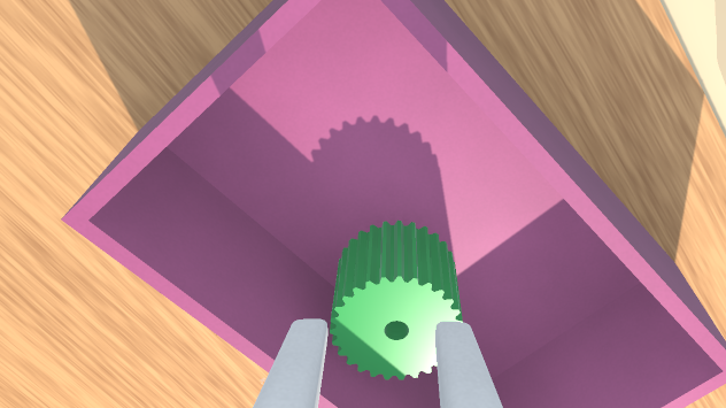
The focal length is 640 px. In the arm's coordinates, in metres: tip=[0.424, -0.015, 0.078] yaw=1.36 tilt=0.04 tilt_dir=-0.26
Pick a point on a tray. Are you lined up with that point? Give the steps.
Tray: at (407, 158)
Spot straight below the gripper: (386, 191)
Gap right in the picture ≈ 0.005 m
Gap up in the picture ≈ 0.010 m
Picture right, in the arm's axes = (cos(yaw), sin(yaw)) = (cos(1.36), sin(1.36)) = (0.209, 0.978)
Picture up, in the arm's axes = (-sin(yaw), cos(yaw)) = (-0.978, 0.209)
Move = gap right × picture right + gap up × picture up = 0.005 × (0.209, 0.978) + 0.010 × (-0.978, 0.209) = (-0.009, 0.007) m
Goal = tip + move = (0.424, -0.015) + (-0.009, 0.007) = (0.415, -0.008) m
Distance to move = √((-0.009)² + 0.007²) = 0.011 m
Lined up (within 0.02 m)? 0.011 < 0.02, so yes
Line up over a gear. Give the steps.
Gear: at (392, 291)
Spot straight below the gripper: (386, 191)
Gap right in the picture ≈ 0.003 m
Gap up in the picture ≈ -0.013 m
Picture right, in the arm's axes = (cos(yaw), sin(yaw)) = (cos(1.36), sin(1.36)) = (0.209, 0.978)
Picture up, in the arm's axes = (-sin(yaw), cos(yaw)) = (-0.978, 0.209)
Move = gap right × picture right + gap up × picture up = 0.003 × (0.209, 0.978) + (-0.013) × (-0.978, 0.209) = (0.013, 0.000) m
Goal = tip + move = (0.424, -0.015) + (0.013, 0.000) = (0.437, -0.015) m
Distance to move = √(0.013² + 0.000²) = 0.013 m
Lined up before moving (within 0.02 m)? 0.013 < 0.02, so yes
